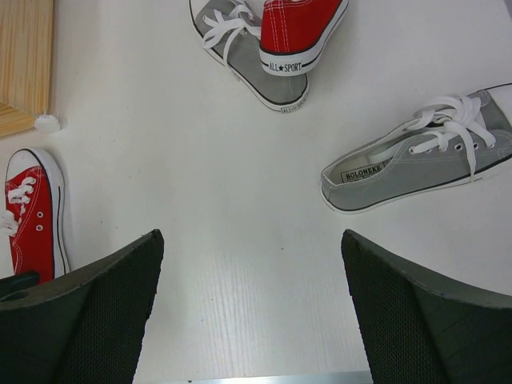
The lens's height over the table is 386 millimetres.
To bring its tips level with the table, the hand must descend 241 millimetres.
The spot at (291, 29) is 129 millimetres above the table.
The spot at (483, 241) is 0 millimetres above the table.
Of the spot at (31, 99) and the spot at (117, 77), the spot at (117, 77) is lower.
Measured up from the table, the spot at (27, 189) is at 34 millimetres.
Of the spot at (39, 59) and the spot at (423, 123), the spot at (423, 123) is higher.
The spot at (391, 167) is 59 millimetres above the table.
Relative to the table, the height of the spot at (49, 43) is 24 millimetres.
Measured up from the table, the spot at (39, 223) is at 30 millimetres.
